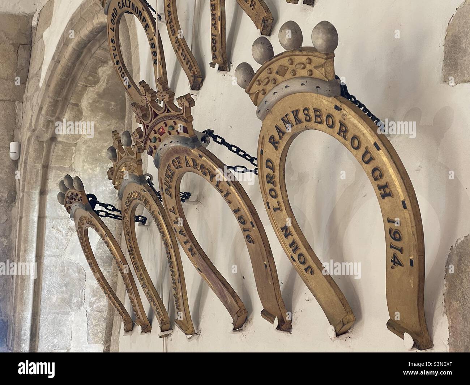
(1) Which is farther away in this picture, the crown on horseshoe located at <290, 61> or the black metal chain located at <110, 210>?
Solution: the black metal chain
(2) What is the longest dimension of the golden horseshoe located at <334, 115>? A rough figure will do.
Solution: 0.9 m
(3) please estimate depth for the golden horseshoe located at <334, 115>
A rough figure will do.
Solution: 2.1 m
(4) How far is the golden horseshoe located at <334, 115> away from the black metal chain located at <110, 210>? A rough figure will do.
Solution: 1.7 m
